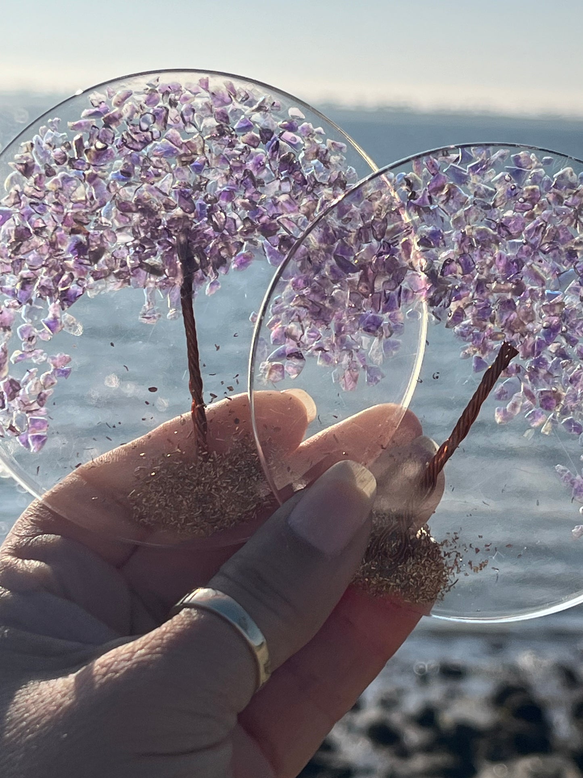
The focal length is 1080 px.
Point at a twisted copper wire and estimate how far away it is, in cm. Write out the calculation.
Location: (434, 466)
Edge pixels: (377, 559), (510, 346)
Apparent span = √((510 − 377)² + (559 − 346)²) = 251 px
Physical span ≈ 5.2 cm
Distance = focal length × physical span ÷ apparent span = 1080 × 5.2 ÷ 251 = 22.4 cm
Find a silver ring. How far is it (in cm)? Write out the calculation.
Location: (235, 621)
Edge pixels: (194, 589), (270, 671)
Apparent span = √((270 − 194)² + (671 − 589)²) = 112 px
Physical span ≈ 2.1 cm
Distance = focal length × physical span ÷ apparent span = 1080 × 2.1 ÷ 112 = 20.2 cm
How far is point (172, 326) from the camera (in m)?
0.238
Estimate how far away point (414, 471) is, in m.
0.226
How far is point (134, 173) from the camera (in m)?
0.230
